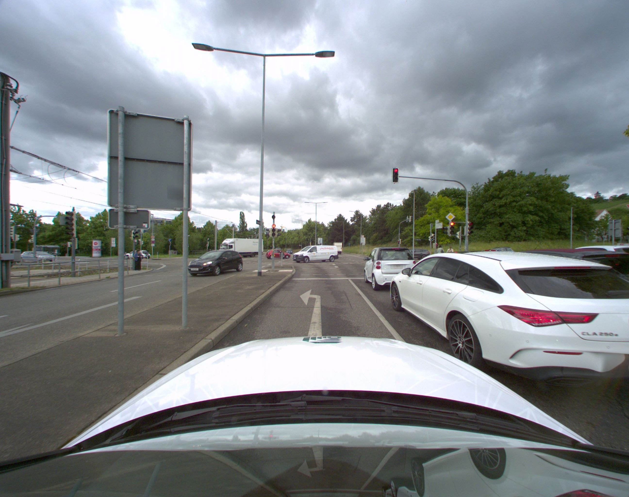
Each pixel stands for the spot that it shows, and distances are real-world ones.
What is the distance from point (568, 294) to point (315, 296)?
5827 mm

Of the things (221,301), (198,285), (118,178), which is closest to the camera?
(118,178)

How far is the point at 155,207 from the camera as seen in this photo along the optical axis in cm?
412

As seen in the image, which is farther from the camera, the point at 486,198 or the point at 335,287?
the point at 486,198

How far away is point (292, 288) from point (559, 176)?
64.8m

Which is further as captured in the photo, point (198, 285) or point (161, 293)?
point (198, 285)

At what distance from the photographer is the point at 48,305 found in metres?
6.59

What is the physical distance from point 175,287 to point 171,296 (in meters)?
2.25

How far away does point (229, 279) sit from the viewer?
1075 cm

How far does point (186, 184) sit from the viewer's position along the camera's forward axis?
4103mm

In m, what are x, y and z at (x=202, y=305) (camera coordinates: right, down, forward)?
(-2.81, 1.40, 5.69)

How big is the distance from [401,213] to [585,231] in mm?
39249

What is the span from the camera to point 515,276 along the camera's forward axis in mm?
2520

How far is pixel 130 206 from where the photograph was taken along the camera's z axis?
4008mm

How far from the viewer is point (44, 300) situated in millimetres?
7337

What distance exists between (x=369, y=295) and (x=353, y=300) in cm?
86

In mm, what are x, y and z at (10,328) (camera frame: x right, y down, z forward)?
(-6066, 1586, 4635)

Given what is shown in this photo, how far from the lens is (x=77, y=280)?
11.7m

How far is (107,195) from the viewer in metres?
3.94

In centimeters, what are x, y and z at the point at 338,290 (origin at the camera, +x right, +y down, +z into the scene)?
(69, 153, 842)

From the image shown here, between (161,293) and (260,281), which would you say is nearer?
(161,293)

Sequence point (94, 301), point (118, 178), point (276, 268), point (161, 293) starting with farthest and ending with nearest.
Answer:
1. point (276, 268)
2. point (161, 293)
3. point (94, 301)
4. point (118, 178)

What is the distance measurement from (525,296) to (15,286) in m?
15.2
